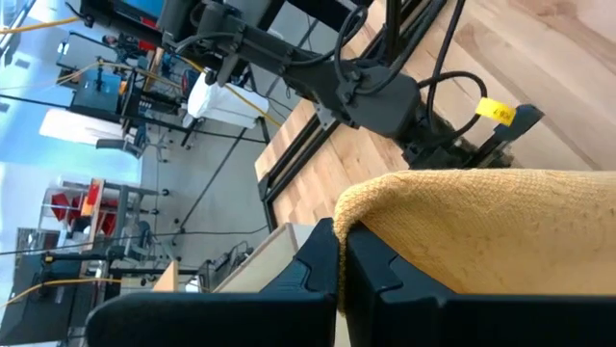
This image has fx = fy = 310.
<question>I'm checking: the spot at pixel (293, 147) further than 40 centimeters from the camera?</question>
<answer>Yes.</answer>
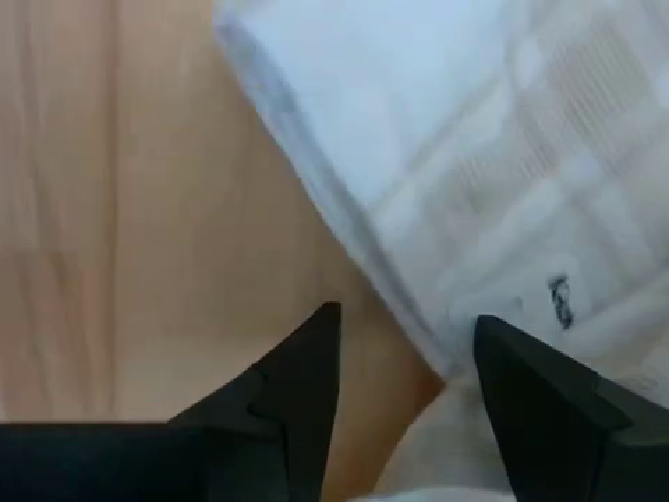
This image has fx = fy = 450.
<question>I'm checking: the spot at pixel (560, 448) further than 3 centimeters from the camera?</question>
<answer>Yes.</answer>
